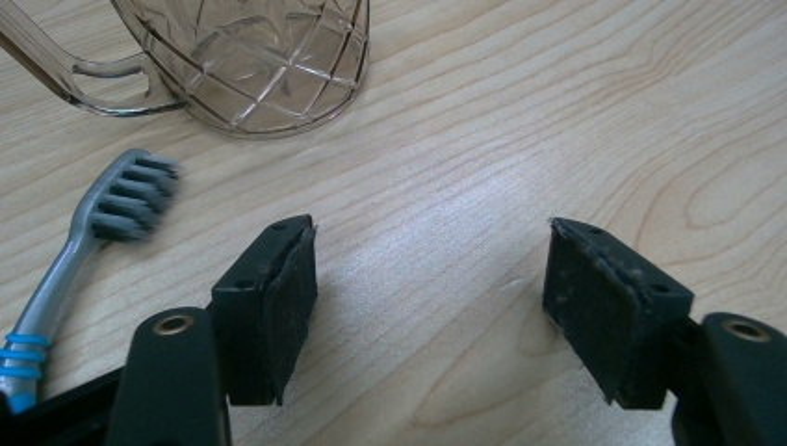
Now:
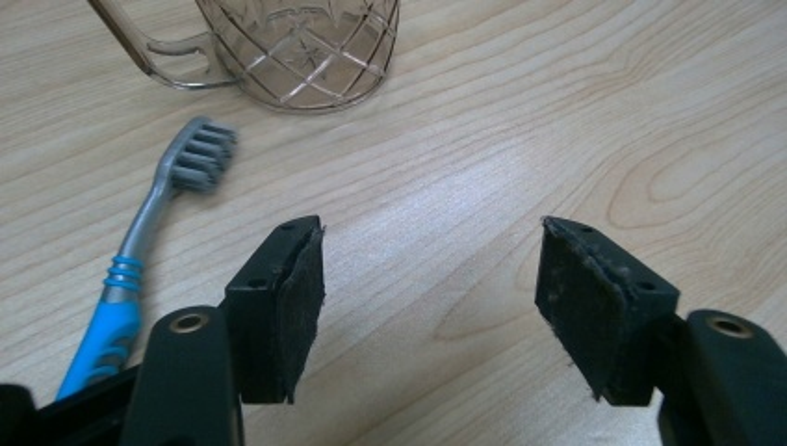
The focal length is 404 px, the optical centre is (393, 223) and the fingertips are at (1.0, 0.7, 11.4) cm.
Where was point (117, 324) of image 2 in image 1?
out of view
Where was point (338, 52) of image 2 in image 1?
[291, 65]
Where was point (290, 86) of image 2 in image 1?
[240, 107]
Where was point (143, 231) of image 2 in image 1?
[51, 297]
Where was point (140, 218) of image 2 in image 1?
[46, 282]
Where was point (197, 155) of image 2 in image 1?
[125, 197]
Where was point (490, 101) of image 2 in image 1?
[486, 111]
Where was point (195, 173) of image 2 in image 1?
[121, 220]
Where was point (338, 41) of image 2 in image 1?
[290, 53]
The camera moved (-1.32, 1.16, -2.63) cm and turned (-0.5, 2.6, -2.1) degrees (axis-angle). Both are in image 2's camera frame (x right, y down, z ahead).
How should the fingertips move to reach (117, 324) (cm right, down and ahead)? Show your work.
Same point in image 1: out of view, so can't triangulate
Estimated depth ≈ 10.3 cm
Right of the camera = (x − centre x) × depth / focal length = (117 − 393) × 10.3 / 404 = -7.0 cm
Down from the camera = (y − centre y) × depth / focal length = (324 − 223) × 10.3 / 404 = 2.6 cm
Offset = (right, down, depth) − fingertips = (-7.0, 2.6, 10.3) − (1.0, 0.7, 11.4) = (-8.0, 1.9, -1.1) cm
Between the fingers? no
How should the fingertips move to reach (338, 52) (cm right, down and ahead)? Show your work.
Same point in image 1: (291, 65)
Lens distortion: small
Corrected for the turn = (291, 65) rotated by (0.5, -2.6, 2.1) degrees = (277, 55)
Shift in x = 277 − 338 = -61 px
Pixels from centre = 277 − 393 = -116 px
Depth = (focal length × move right − pixels from centre × move ahead) / shift = (404 × (-1.32) − (-116) × (-2.63)) / (-61) = (-533.28 − 305.08) / (-61) = -838.36 / (-61) = 13.7 cm
Right of the camera = (x − centre x) × depth / focal length = (338 − 393) × 13.7 / 404 = -1.9 cm
Down from the camera = (y − centre y) × depth / focal length = (52 − 223) × 13.7 / 404 = -5.8 cm
Offset = (right, down, depth) − fingertips = (-1.9, -5.8, 13.7) − (1.0, 0.7, 11.4) = (-2.9, -6.5, 2.3) cm
Between the fingers? no
